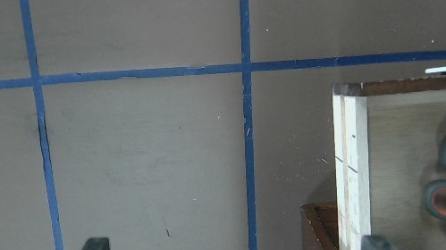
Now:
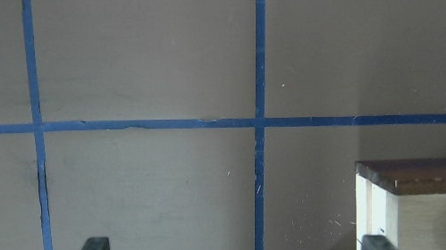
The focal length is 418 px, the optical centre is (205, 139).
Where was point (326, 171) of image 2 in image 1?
[311, 112]
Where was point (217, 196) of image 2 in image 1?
[209, 140]
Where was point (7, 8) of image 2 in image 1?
out of view
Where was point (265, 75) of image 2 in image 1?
[249, 21]
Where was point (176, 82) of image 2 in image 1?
[165, 31]
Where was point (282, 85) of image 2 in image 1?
[266, 29]
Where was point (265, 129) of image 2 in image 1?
[252, 73]
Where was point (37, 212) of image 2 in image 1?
[39, 163]
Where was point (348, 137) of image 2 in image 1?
[330, 78]
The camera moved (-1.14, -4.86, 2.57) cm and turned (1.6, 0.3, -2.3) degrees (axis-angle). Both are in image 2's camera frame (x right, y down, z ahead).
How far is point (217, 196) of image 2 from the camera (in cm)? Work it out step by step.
Same point in image 1: (209, 140)
Lens distortion: small
Corrected for the turn = (209, 140) rotated by (-1.6, -0.3, 2.3) degrees = (207, 152)
Disparity in y = 152 - 196 = -44 px
Pixels from centre = 152 - 139 = 13 px
Depth = (focal length * move down - pixels from centre * move ahead) / disparity = (418 * (-4.86) - 13 * 2.57) / (-44) = (-2031.48 - 33.41) / (-44) = -2064.89 / (-44) = 46.9 cm
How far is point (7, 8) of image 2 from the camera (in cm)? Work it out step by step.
Same point in image 1: out of view, so can't triangulate
Estimated depth ~ 43.4 cm
